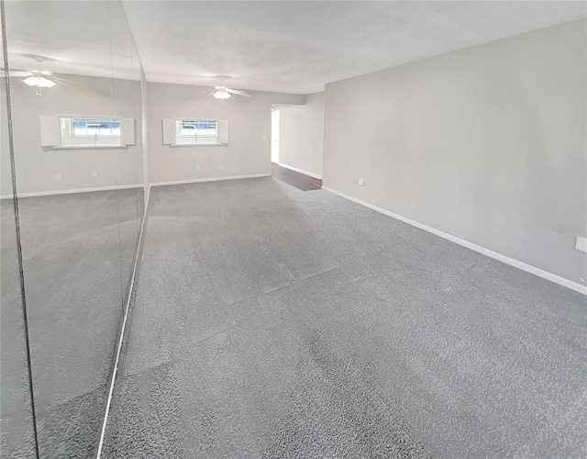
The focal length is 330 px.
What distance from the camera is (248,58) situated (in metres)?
4.66

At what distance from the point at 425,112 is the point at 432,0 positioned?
7.78 feet

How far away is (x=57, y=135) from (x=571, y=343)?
3.26 m

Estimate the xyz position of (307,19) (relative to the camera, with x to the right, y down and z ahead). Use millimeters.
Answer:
(132, -1941, 3047)

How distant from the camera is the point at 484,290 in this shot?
10.3ft

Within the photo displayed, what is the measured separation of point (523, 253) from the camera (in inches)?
144

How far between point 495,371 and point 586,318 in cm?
133

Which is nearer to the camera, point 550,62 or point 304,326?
point 304,326

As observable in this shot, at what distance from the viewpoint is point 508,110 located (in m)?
3.65

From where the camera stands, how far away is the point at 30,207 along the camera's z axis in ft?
2.90

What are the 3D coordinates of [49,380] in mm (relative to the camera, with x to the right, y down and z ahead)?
(-713, 440, 959)

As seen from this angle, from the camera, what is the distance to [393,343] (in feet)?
7.55

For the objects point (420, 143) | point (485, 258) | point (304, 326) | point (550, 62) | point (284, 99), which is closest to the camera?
point (304, 326)

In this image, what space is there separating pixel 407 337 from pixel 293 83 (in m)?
6.39

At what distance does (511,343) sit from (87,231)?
9.04ft

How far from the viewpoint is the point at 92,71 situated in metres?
1.58

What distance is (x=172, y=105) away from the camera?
7609 millimetres

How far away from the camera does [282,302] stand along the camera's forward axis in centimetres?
282

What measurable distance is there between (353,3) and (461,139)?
2.42 m

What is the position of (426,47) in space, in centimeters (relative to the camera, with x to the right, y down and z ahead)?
(161, -222, 400)

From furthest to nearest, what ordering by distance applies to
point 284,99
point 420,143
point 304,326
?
1. point 284,99
2. point 420,143
3. point 304,326

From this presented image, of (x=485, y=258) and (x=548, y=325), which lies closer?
(x=548, y=325)

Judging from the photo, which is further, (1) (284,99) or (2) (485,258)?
(1) (284,99)
